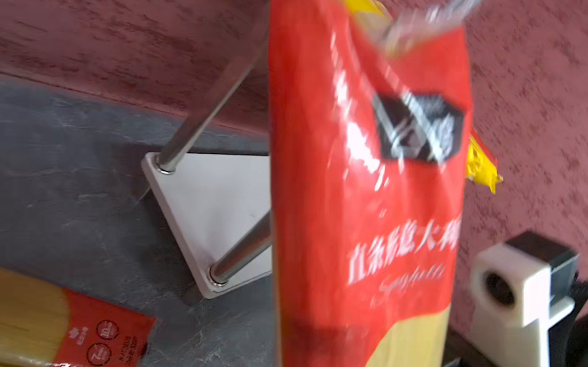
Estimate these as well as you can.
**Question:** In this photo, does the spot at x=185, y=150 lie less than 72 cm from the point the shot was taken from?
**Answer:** Yes.

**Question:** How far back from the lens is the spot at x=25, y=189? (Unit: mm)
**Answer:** 405 mm.

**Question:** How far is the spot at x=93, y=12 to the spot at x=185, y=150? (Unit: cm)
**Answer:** Around 21.0 cm.

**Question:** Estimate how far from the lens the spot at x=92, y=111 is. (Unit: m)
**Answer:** Maybe 0.532 m.

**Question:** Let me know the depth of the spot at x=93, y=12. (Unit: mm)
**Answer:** The spot at x=93, y=12 sits about 477 mm away.

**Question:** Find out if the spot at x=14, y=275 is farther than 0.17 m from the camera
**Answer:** Yes.

